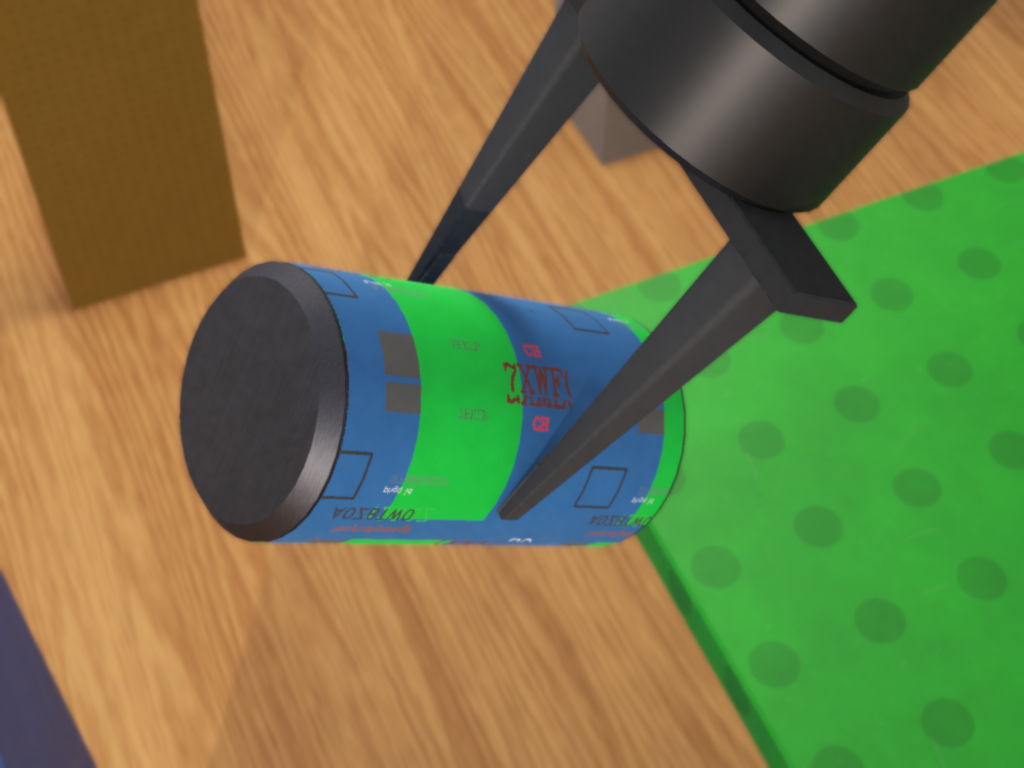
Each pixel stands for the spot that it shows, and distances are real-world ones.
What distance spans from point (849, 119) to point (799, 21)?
25 mm

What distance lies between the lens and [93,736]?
1.473 meters

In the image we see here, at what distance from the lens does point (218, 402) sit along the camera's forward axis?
37.5 centimetres

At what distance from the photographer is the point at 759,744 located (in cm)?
76.0

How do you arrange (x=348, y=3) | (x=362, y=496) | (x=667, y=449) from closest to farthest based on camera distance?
1. (x=362, y=496)
2. (x=667, y=449)
3. (x=348, y=3)

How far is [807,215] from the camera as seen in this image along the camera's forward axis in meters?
1.884

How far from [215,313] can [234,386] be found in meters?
0.020

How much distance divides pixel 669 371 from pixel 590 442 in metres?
0.029

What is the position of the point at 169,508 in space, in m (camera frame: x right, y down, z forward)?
(-0.353, 0.128, 1.627)

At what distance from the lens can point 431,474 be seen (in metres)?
0.367

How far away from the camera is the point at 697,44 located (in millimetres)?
313

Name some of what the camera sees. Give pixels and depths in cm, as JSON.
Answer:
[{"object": "can", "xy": [409, 414], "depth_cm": 35.8}]

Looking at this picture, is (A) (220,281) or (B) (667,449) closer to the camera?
(B) (667,449)

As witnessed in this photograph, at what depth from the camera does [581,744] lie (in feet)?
4.825

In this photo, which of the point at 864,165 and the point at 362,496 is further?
the point at 864,165

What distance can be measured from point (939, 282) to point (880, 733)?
0.950ft

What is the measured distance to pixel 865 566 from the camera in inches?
31.26

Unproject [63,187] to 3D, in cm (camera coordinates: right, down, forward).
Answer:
(-46.7, -20.4, 164.4)
